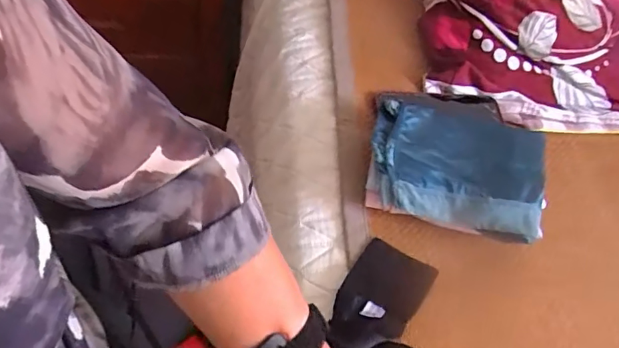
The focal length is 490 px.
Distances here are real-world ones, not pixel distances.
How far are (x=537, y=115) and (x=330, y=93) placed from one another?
0.872 feet

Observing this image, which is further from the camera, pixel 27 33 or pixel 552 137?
pixel 552 137

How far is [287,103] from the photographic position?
24.02 inches

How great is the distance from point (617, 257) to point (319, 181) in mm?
329

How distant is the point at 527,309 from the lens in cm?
47.7

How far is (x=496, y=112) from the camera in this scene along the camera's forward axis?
630 millimetres

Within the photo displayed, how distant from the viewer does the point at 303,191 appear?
53.8 cm

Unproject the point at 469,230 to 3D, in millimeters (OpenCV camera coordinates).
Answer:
(166, 58, 510)

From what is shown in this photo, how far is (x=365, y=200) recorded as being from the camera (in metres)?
0.520

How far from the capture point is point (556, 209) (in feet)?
1.815

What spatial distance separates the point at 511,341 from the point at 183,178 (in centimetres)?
35.6

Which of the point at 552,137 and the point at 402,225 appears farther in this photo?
the point at 552,137

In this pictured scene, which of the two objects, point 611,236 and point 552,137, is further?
point 552,137

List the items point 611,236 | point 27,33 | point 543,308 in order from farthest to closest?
point 611,236, point 543,308, point 27,33

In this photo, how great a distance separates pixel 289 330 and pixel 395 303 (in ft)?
0.647

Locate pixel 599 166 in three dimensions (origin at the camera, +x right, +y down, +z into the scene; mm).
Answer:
(353, -9, 596)

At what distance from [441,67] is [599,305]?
1.049 feet

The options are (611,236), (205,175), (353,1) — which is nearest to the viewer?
(205,175)

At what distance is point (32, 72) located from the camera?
18.3 centimetres

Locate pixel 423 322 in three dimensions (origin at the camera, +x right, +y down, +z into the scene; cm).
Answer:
(10.4, 13.5, 44.7)

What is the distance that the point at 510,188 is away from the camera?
1.604 feet

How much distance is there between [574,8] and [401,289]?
0.437m

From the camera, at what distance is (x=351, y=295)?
465 mm
